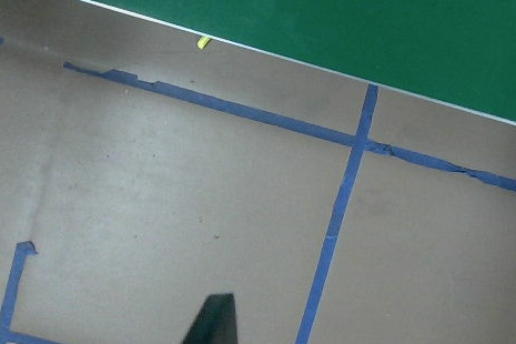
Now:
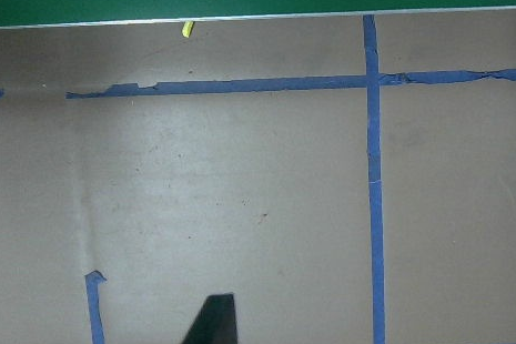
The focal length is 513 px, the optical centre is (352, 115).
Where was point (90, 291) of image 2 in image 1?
[17, 260]
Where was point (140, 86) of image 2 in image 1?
[139, 78]
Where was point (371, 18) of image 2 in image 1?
[376, 88]
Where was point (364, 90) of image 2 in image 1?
[349, 149]
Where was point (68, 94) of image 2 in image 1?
[66, 64]
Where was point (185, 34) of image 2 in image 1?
[200, 46]
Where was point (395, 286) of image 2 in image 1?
[318, 343]
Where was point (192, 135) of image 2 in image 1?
[173, 140]
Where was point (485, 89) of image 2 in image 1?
[458, 183]
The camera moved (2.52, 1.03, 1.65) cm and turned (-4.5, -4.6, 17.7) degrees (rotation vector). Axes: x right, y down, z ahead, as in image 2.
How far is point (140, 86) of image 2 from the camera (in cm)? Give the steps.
In image 1: (139, 78)
Lens distortion: small
Corrected for the turn = (139, 78) rotated by (4.5, 4.6, -17.7) degrees = (177, 98)
Parallax in x = 177 - 140 = 37 px
Pixels from centre = 177 - 352 = -175 px
Depth = (focal length * move right - pixels from centre * move ahead) / parallax = (513 * 2.52 - (-175) * 1.65) / 37 = (1292.76 - (-288.75)) / 37 = 1581.51 / 37 = 42.7 cm
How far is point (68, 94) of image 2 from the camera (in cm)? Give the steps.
In image 1: (66, 64)
Lens distortion: small
Corrected for the turn = (66, 64) rotated by (4.5, 4.6, -17.7) degrees = (108, 107)
Parallax in x = 108 - 68 = 40 px
Pixels from centre = 108 - 352 = -244 px
Depth = (focal length * move right - pixels from centre * move ahead) / parallax = (513 * 2.52 - (-244) * 1.65) / 40 = (1292.76 - (-402.6)) / 40 = 1695.36 / 40 = 42.4 cm
